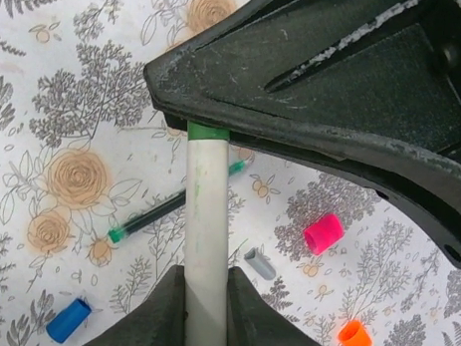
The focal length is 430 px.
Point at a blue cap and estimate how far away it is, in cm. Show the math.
Pixel: (72, 315)
Opposite edges: (50, 337), (86, 304)
Size in pixels = sqrt((86 - 50)^2 + (337 - 304)^2) = 49 px
Physical size ≈ 3.3 cm
Depth = focal length * physical size / size in pixels = 430 * 3.3 / 49 = 29.0 cm
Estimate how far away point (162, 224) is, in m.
0.326
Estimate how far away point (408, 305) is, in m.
0.460
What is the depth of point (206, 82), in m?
0.122
